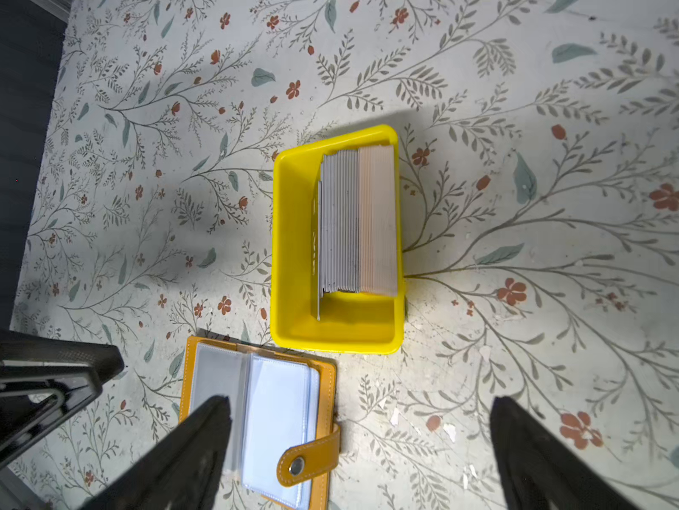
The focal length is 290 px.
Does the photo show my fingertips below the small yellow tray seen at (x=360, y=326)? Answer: yes
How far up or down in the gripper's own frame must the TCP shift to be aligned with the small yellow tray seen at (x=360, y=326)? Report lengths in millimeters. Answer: down: 51 millimeters
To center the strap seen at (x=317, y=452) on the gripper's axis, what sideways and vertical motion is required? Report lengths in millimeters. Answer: left: 28 millimeters, then down: 109 millimeters
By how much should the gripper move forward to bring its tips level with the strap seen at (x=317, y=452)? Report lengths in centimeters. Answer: 5.0 centimeters
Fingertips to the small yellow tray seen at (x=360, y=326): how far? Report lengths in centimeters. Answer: 11.1 centimeters
